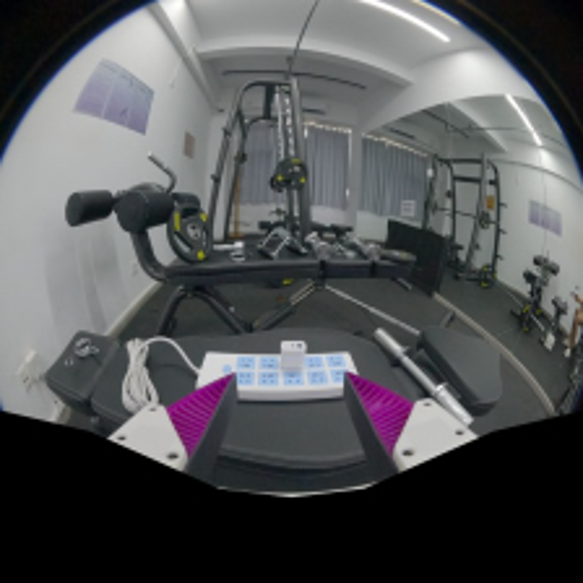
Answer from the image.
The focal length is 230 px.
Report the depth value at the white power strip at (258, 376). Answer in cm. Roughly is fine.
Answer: It's roughly 39 cm from the lens.
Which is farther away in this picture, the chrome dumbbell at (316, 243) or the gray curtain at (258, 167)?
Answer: My answer is the gray curtain.
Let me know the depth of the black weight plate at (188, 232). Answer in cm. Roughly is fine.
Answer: I'd say 83 cm.
